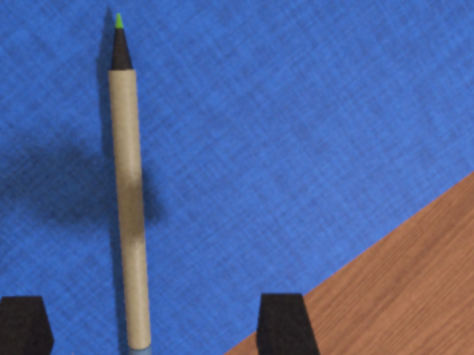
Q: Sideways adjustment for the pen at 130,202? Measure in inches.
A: Roughly 0.4 inches left.
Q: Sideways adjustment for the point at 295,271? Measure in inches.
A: Roughly 2.2 inches right.
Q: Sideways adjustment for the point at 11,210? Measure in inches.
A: Roughly 2.2 inches left.
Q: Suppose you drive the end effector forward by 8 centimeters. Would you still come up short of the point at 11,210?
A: Nope.
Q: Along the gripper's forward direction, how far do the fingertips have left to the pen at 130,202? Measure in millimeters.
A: Roughly 43 millimeters ahead of the tips.
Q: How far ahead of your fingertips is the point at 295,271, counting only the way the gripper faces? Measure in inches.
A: 1.8 inches in the pointing direction.
